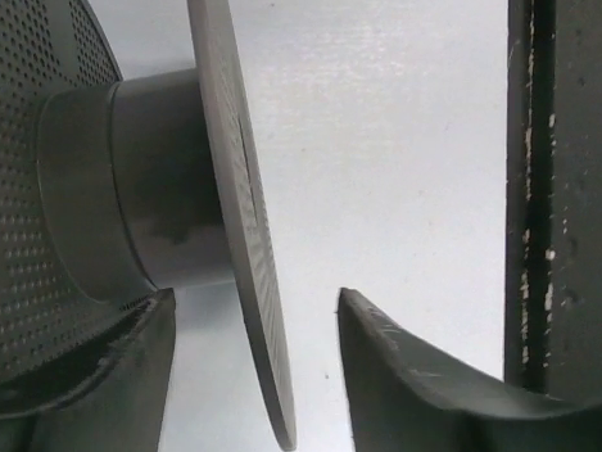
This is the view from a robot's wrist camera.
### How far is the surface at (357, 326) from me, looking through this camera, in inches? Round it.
5 inches, roughly.

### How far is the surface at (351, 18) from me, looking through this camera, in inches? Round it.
12 inches, roughly.

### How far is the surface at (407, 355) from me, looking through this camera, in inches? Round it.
4 inches, roughly.

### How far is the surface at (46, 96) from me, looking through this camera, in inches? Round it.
7 inches, roughly.

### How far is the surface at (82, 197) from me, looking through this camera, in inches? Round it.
6 inches, roughly.

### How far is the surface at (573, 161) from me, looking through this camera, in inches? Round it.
12 inches, roughly.

